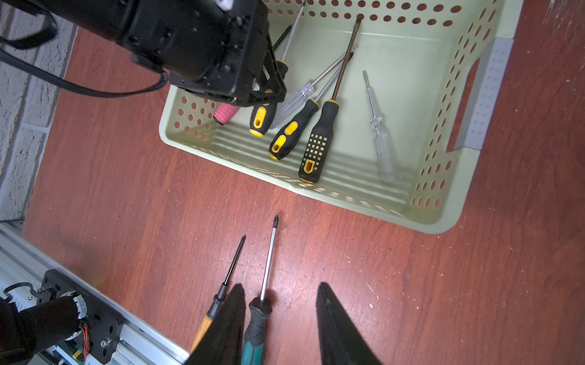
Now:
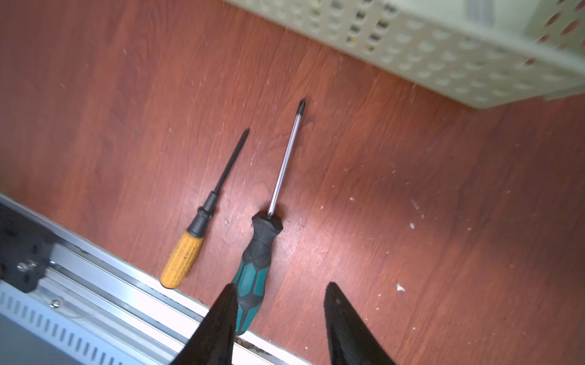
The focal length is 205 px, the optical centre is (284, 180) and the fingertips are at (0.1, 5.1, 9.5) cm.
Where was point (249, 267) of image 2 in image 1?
[247, 344]
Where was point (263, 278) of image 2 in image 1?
[259, 353]
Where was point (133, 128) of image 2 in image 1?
[173, 238]
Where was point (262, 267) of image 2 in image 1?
[257, 344]
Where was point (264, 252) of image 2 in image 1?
[258, 332]
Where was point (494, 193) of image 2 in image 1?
[430, 276]
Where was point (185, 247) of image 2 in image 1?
[205, 327]
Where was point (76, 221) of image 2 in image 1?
[137, 307]
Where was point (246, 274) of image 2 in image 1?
[246, 351]
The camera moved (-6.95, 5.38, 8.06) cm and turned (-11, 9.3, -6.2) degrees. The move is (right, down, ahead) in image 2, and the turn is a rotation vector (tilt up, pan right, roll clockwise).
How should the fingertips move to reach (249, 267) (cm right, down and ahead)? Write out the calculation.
In image 1: (247, 344)
Lens distortion: small
Corrected for the turn = (247, 344) rotated by (11, -9.3, 6.2) degrees = (204, 287)
Parallax in x = 204 - 249 = -45 px
Pixels from centre = 204 - 284 = -80 px
Depth = (focal length * move right - pixels from centre * move ahead) / parallax = (205 * (-6.95) - (-80) * 8.06) / (-45) = (-1424.75 - (-644.8)) / (-45) = -779.95 / (-45) = 17.3 cm
Right of the camera ≈ -3.0 cm
Down from the camera ≈ 6.8 cm
Offset = (right, down, depth) - fingertips = (-3.0, 6.8, 17.3) - (0.1, 5.1, 9.5) = (-3.1, 1.7, 7.8) cm
Would closing now pinch that exact spot? no
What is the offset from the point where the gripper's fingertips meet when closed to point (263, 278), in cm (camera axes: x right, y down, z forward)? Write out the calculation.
In image 1: (259, 353)
Lens distortion: small
Corrected for the turn = (259, 353) rotated by (11, -9.3, 6.2) degrees = (215, 294)
Parallax in x = 215 - 263 = -48 px
Pixels from centre = 215 - 284 = -69 px
Depth = (focal length * move right - pixels from centre * move ahead) / parallax = (205 * (-6.95) - (-69) * 8.06) / (-48) = (-1424.75 - (-556.14)) / (-48) = -868.61 / (-48) = 18.1 cm
Right of the camera ≈ -1.9 cm
Down from the camera ≈ 8.0 cm
Offset = (right, down, depth) - fingertips = (-1.9, 8.0, 18.1) - (0.1, 5.1, 9.5) = (-2.0, 2.9, 8.6) cm
Would closing now pinch that exact spot? no
